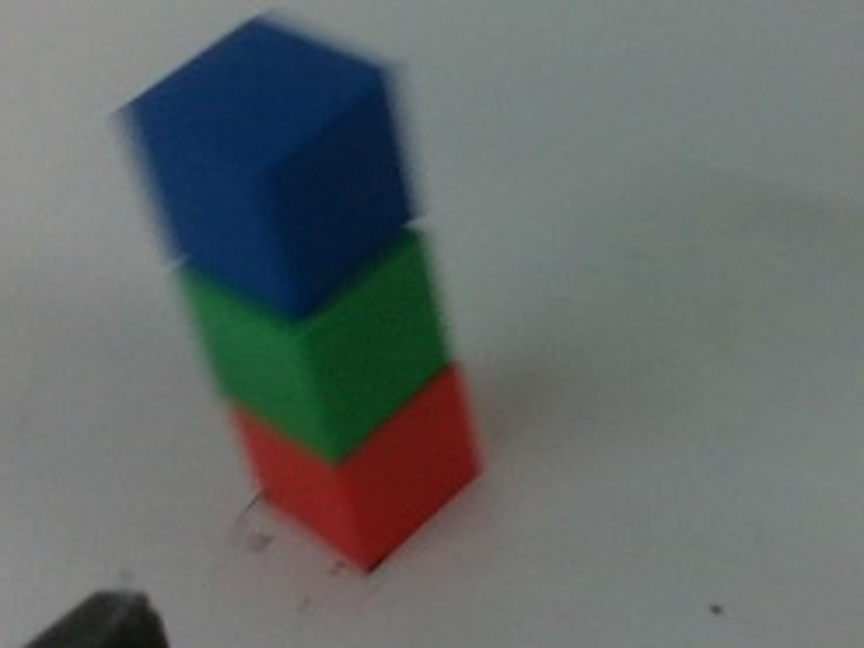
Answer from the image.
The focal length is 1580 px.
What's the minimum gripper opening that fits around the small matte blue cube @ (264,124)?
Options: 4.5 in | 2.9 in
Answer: 2.9 in
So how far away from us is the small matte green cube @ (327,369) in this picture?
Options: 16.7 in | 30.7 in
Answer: 16.7 in
